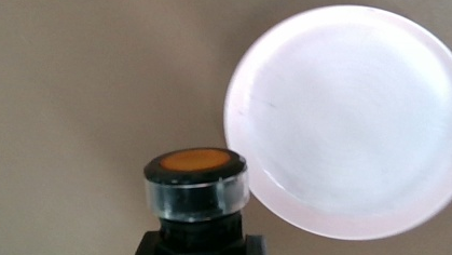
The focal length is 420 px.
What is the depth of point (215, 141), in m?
0.372
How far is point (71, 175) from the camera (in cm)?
43.5
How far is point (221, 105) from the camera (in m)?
0.361
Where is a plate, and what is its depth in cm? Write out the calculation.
Location: (353, 121)
Endpoints: (352, 5), (352, 239)
Apparent size = 239 − 5 = 234 px
Real size ≈ 18.4 cm
Depth = focal length × real size / apparent size = 420 × 18.4 / 234 = 33.0 cm
